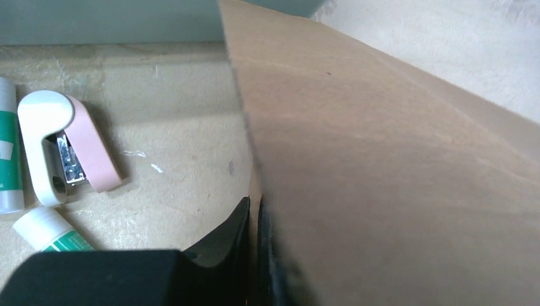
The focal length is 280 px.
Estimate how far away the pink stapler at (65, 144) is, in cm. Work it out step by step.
Physical size ~ 5.7 cm
Edges: (50, 90), (77, 184)
Size in pixels = sqrt((77 - 50)**2 + (184 - 90)**2) = 98 px
Distance from the camera = focal length * physical size / size in pixels = 280 * 5.7 / 98 = 16.3 cm
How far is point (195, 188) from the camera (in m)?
0.202
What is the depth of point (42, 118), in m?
0.156
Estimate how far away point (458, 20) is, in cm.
32.4
